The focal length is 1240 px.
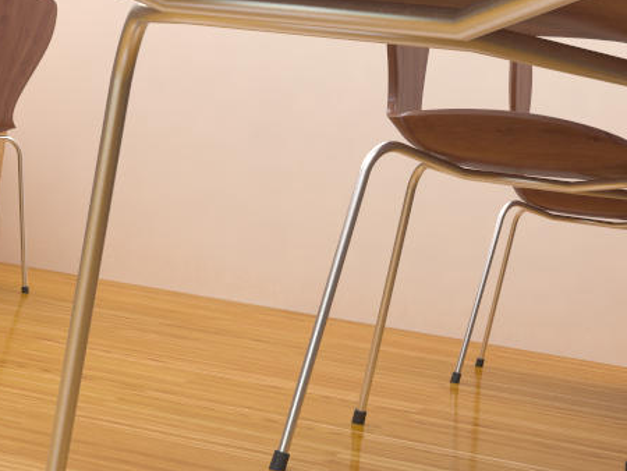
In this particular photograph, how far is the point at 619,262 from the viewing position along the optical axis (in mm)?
3393

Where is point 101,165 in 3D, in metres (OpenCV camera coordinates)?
(-0.12, -0.04, 0.69)

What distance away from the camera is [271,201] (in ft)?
11.9

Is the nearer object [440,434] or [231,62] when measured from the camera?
[440,434]

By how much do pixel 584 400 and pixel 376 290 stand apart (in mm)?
1211

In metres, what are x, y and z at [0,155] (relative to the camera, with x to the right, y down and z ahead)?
(-0.78, -0.20, 3.04)

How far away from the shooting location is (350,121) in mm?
3582

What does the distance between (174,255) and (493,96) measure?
104 centimetres

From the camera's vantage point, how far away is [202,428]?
147 cm

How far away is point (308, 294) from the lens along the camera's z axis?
3.60 meters

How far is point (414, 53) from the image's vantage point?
4.97 ft

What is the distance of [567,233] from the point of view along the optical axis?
3.43 m

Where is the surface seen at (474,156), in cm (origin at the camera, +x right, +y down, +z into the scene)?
(17, -8, 135)

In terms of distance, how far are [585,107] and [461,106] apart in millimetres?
335

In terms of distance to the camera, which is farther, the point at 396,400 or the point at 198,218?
the point at 198,218

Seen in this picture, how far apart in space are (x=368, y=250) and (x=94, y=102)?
972mm

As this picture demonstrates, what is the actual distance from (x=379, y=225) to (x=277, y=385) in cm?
164

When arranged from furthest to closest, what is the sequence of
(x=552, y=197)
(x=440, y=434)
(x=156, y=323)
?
(x=156, y=323), (x=552, y=197), (x=440, y=434)

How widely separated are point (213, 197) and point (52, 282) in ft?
1.92

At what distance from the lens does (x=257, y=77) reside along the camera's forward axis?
12.0 feet

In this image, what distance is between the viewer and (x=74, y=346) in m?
0.71

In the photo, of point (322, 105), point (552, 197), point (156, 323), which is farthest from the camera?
point (322, 105)

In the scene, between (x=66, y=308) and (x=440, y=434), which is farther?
(x=66, y=308)
